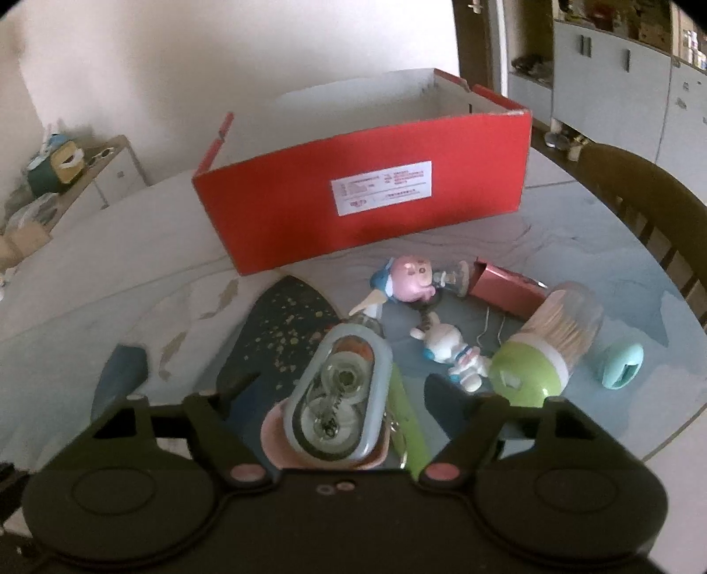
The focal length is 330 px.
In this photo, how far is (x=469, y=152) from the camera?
233 millimetres

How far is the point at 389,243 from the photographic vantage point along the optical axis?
292 millimetres

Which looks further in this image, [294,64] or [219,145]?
[294,64]

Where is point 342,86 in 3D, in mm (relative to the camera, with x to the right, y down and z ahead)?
(-4, -275, 359)

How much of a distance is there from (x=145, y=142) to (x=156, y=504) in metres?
1.365

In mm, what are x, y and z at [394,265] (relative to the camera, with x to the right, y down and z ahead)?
(35, -25, 229)

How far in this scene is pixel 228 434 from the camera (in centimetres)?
7.0

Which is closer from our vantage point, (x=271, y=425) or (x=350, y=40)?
(x=271, y=425)

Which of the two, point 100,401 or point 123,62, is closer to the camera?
point 100,401

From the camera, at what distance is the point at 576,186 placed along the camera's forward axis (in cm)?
30.8

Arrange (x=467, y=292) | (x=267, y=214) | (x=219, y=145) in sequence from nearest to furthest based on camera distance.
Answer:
(x=467, y=292) → (x=267, y=214) → (x=219, y=145)

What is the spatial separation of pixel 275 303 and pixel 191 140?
1.116 m

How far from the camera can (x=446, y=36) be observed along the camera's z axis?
2.892 feet

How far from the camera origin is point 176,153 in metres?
1.065

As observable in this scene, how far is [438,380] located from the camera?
0.115 m

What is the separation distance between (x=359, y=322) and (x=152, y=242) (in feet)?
1.205

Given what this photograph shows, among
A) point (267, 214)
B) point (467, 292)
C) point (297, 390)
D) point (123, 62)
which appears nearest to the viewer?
point (297, 390)

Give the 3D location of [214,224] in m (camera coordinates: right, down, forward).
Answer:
(-0.107, -0.062, 0.249)

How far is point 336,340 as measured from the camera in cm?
16.3

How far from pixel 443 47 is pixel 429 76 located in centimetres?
88.8

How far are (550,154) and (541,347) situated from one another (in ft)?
7.895

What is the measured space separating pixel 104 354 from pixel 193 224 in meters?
0.204

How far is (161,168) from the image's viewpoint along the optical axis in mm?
1089
